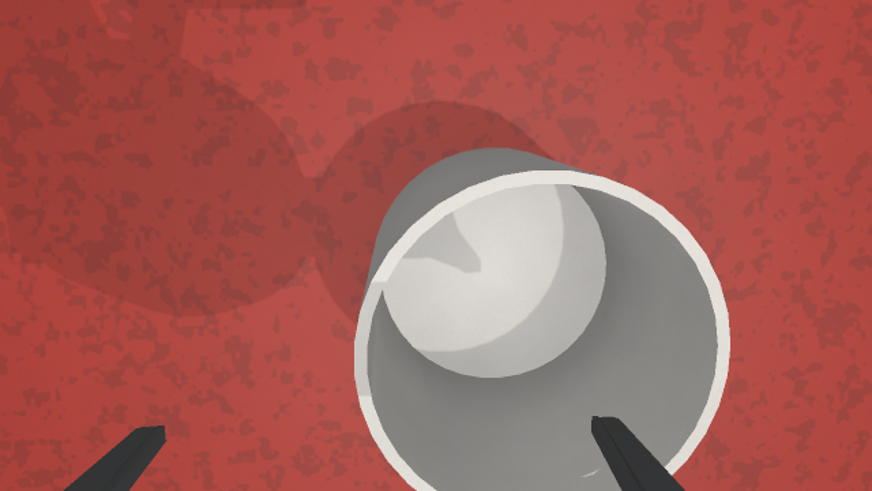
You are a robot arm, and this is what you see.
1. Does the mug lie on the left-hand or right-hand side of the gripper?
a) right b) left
a
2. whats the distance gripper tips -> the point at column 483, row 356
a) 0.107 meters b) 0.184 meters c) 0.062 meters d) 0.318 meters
a
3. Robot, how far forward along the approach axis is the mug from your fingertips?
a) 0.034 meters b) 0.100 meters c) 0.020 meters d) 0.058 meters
b
